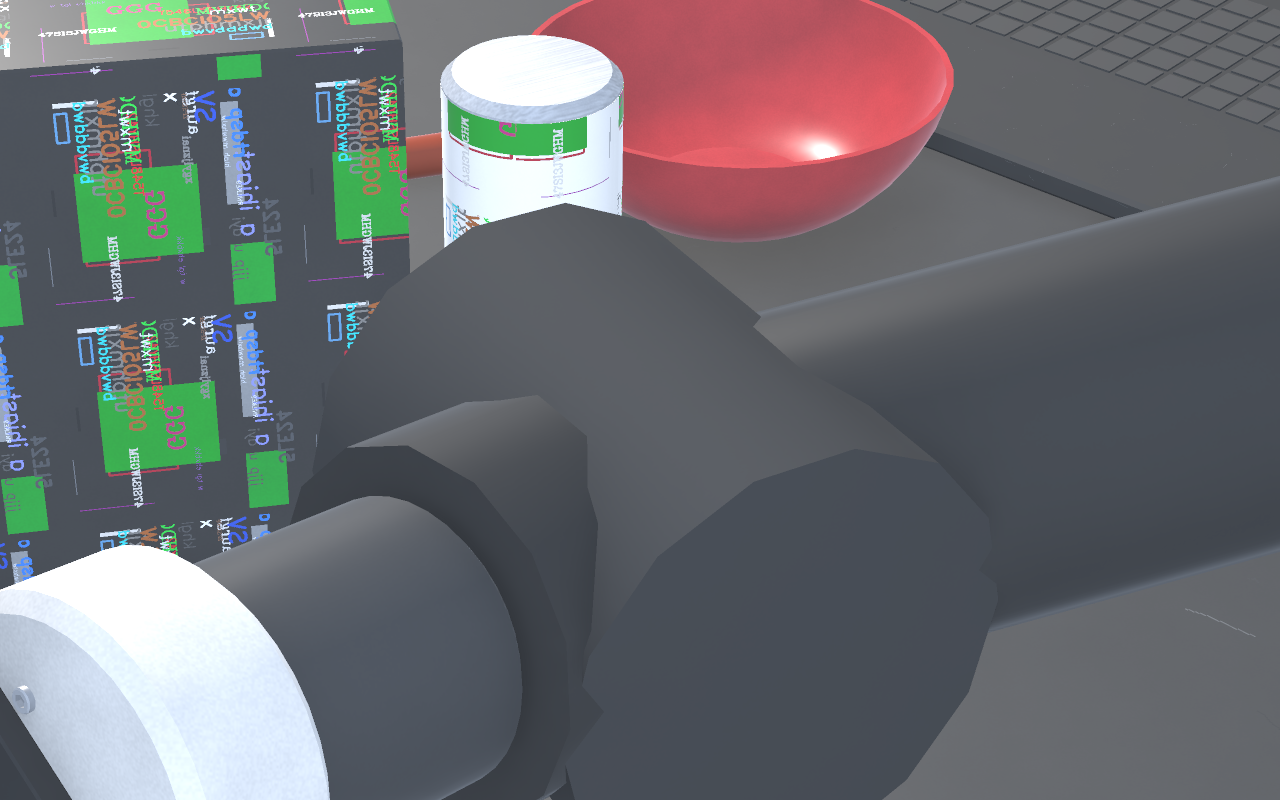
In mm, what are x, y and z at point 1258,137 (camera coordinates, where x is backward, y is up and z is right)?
(-1189, 114, 269)

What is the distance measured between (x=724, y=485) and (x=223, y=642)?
106 millimetres

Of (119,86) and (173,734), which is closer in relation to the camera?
(173,734)

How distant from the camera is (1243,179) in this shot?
3.794 ft

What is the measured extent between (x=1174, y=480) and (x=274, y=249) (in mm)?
349

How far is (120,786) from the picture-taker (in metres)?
0.467

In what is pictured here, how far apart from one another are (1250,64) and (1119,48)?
0.196 ft

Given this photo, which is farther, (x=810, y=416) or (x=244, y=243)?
(x=244, y=243)

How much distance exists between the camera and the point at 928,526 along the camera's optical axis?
55.7 centimetres

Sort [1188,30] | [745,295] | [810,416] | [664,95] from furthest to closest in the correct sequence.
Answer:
[1188,30] → [664,95] → [745,295] → [810,416]

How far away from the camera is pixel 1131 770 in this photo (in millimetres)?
852

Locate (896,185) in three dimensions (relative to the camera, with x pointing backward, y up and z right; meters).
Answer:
(-1.172, 0.092, 0.110)

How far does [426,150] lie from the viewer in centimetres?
115.9

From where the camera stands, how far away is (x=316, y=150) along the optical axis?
2.689 ft

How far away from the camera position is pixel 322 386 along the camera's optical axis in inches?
34.04

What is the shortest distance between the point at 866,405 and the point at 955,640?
0.182 ft

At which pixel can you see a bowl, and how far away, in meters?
[762, 108], 1.201 meters

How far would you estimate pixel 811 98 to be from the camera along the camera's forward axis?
119.6 cm
